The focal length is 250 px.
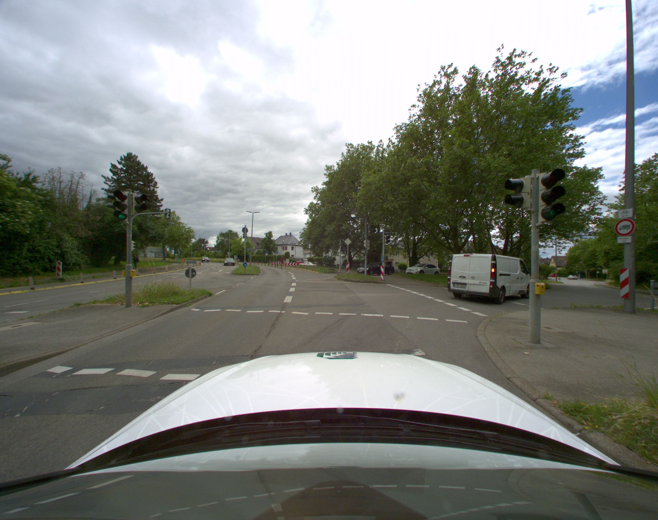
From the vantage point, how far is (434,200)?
613 inches

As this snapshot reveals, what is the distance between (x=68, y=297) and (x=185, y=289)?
196 inches

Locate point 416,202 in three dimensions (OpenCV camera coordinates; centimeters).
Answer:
(644, -426, 1914)

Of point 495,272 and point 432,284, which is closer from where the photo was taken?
point 495,272

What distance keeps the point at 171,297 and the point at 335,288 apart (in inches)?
277

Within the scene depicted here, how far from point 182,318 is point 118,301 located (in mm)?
2994

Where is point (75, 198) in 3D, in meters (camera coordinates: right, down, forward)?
(-22.06, -5.04, 21.06)

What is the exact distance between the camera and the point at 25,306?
26.9 feet

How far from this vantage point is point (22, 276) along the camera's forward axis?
57.1ft

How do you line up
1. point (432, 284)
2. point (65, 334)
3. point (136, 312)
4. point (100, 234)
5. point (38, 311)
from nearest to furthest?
point (65, 334)
point (136, 312)
point (38, 311)
point (432, 284)
point (100, 234)

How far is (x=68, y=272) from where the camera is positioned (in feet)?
70.3

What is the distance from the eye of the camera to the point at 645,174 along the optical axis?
2011cm

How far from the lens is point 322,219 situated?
137ft

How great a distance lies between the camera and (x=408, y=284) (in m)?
15.9

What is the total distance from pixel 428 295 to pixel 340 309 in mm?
5259

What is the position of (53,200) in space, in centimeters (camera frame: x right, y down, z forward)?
(-2102, -431, 1847)

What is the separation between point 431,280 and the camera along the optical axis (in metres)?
17.4

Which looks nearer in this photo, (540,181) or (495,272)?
(540,181)

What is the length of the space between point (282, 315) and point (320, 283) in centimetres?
883

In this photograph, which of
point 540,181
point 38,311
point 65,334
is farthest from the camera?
point 38,311

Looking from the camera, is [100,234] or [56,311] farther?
[100,234]

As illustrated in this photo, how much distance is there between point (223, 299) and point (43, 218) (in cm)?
1791

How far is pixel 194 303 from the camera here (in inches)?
347
